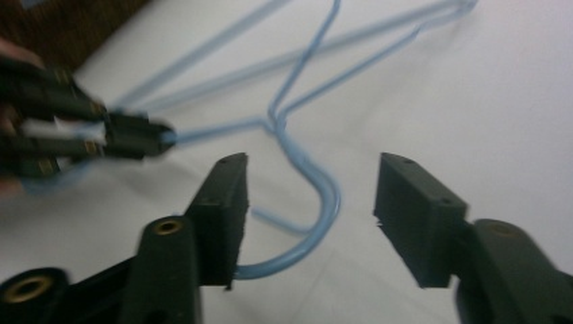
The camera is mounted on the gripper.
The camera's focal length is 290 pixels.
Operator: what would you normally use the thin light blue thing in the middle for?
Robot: it's normally used for hanging up clothes.
Operator: Farther one, pixel 42,108 or pixel 408,95?
Robot: Pixel 408,95
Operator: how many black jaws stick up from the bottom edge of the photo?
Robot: two jaws
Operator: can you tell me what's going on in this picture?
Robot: light blue hangers are on a white surface in front of a black gripper's open jaws, with another dark gripper-like thing reaching in from the left.
